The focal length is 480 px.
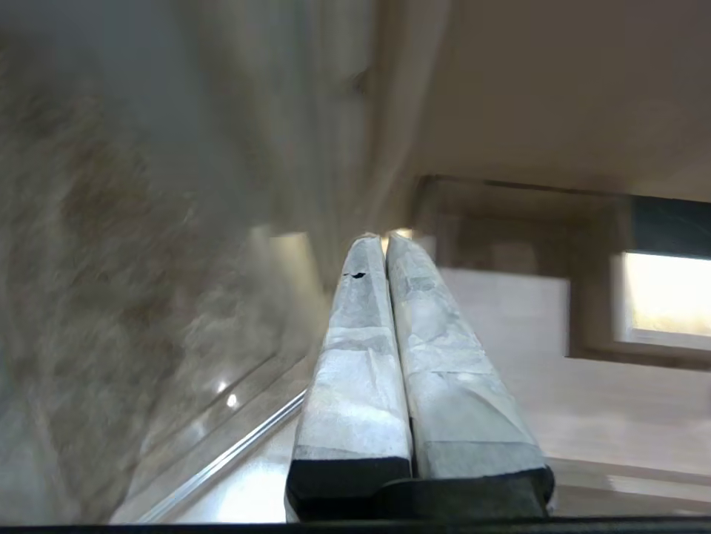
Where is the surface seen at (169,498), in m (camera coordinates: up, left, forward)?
(-0.412, 0.333, 0.840)

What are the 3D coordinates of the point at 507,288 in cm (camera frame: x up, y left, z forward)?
(-3.3, -22.7, 73.7)

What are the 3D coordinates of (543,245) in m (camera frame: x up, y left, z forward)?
(0.032, -0.288, 0.754)

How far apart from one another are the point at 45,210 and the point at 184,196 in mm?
283

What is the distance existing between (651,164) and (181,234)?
807 mm

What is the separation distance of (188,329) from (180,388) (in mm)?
110

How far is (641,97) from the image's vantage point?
411 millimetres

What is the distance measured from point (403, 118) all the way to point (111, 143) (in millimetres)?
744

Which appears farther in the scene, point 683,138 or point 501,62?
point 683,138

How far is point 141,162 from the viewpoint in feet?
3.257

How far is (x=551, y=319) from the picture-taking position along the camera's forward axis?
727 millimetres

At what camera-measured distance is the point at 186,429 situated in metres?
0.870

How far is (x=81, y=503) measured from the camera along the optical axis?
83.9 centimetres

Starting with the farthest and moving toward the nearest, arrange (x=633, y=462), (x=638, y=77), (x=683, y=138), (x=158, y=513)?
(x=158, y=513) → (x=633, y=462) → (x=683, y=138) → (x=638, y=77)

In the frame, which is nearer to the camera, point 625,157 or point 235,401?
point 625,157

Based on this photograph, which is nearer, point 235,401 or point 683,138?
point 683,138

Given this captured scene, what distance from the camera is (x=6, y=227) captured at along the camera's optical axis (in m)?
0.960

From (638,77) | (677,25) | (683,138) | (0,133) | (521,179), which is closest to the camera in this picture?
(677,25)

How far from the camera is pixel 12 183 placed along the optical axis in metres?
0.989

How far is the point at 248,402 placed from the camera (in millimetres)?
886

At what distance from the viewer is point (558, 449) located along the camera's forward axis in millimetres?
681

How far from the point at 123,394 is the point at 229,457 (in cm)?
23.6

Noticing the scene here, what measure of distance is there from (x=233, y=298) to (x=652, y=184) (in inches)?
27.95
